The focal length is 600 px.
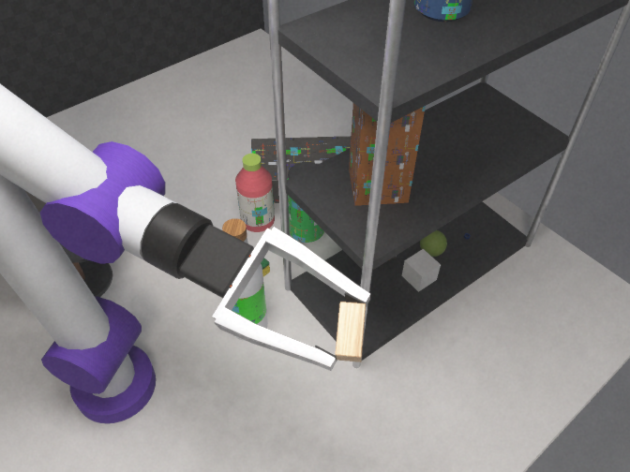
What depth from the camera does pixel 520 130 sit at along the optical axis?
877 mm

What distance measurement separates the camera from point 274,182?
1072 mm

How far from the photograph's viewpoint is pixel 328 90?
1342 millimetres

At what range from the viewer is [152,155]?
3.928 ft

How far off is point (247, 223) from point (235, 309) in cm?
23.3

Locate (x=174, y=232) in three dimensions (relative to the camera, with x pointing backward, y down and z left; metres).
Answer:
(-0.565, -0.003, 0.131)

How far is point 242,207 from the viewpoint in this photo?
40.60 inches

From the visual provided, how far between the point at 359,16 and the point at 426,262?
43.4 cm

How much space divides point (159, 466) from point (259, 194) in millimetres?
440

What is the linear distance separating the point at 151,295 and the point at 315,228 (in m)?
0.29

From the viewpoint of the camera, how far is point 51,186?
0.56 meters

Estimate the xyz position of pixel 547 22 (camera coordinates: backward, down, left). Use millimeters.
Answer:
(-644, -233, -253)

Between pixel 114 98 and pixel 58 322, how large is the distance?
29.77 inches

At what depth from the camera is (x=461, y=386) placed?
874 millimetres

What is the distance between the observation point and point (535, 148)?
2.792 feet

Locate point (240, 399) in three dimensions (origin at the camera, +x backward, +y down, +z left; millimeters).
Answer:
(-861, 235, 107)

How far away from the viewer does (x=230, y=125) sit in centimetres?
126.1
